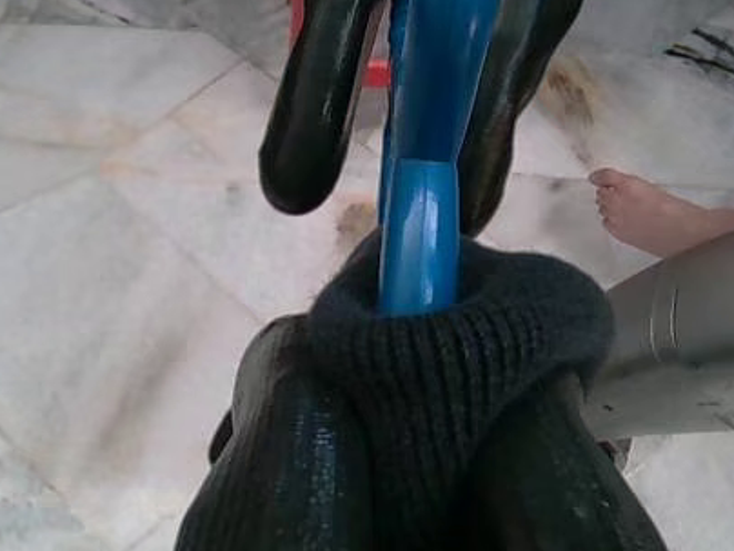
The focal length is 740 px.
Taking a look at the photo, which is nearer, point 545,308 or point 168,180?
point 545,308

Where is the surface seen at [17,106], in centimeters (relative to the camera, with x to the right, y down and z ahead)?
(-52.5, -25.4, 108.9)

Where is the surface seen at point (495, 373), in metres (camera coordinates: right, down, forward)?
(0.011, 0.009, 0.065)

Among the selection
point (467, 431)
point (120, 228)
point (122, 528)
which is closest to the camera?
point (467, 431)

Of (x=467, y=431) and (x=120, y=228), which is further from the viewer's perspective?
(x=120, y=228)

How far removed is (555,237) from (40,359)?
0.71m

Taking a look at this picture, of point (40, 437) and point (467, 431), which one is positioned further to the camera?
point (40, 437)

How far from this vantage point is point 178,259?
967mm

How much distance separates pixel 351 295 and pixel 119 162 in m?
1.04

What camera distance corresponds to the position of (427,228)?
7.7cm

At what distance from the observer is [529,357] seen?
0.218 ft

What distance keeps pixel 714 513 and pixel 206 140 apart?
2.715ft

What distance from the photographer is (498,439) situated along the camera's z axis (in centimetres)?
6.3

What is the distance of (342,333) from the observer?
6.8 centimetres

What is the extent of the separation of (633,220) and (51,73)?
0.88m

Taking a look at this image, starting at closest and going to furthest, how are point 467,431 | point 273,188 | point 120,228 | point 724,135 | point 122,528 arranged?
point 467,431
point 273,188
point 122,528
point 120,228
point 724,135

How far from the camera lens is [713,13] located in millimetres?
1324

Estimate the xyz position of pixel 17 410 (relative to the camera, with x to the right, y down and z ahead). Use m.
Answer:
(-0.417, 0.161, 0.855)

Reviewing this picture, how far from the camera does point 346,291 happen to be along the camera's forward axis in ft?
0.25

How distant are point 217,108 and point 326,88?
1.06 meters

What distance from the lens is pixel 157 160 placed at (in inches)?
41.26

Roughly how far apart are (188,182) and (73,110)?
0.753ft

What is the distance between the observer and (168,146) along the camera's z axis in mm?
1063
